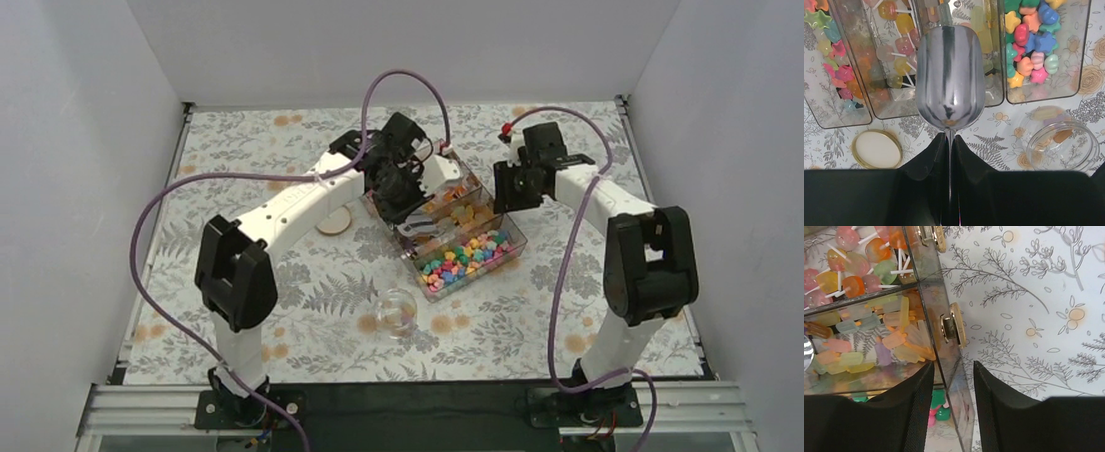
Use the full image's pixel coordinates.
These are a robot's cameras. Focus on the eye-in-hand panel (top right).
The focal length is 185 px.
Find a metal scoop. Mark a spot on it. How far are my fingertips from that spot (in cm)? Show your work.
Where the fingertips would meet: at (949, 137), depth ≈ 14.9 cm
Metal scoop: at (950, 70), depth ≈ 11.6 cm
Ahead = object depth - fingertip depth = 11.6 - 14.9 = -3.3 cm
Right of the fingertips ≈ 0.1 cm
Down from the fingertips ≈ -4.6 cm
Total distance = √(ahead² + right² + down²) = √((-3.3)² + 0.1² + (-4.6)²) = 5.7 cm
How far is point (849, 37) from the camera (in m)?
0.19
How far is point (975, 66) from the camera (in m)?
0.12
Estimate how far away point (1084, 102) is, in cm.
26.4
